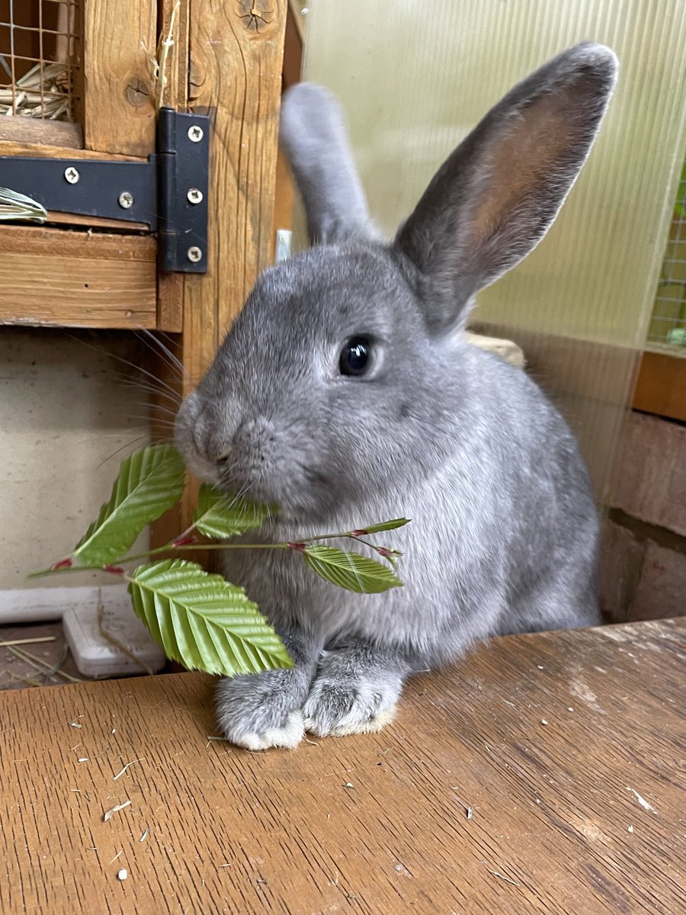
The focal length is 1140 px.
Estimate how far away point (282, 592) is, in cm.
44.4
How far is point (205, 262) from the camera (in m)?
0.49
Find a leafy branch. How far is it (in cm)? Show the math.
Location: (197, 593)
Edge pixels: (84, 535), (399, 585)
Span in the image = √((399 − 84)² + (585 − 535)²) = 319 px
Actual span ≈ 11.0 cm
Distance = focal length × actual span / span in the image = 1140 × 11.0 / 319 = 39.3 cm
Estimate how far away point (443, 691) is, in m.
0.45
